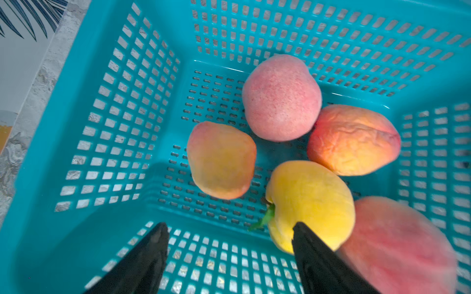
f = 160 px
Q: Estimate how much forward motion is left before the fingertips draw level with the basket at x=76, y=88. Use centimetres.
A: 5.2 cm
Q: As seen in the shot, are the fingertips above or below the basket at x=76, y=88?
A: below
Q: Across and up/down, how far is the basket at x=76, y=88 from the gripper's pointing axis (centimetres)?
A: 10.6 cm to the left; 6.6 cm up
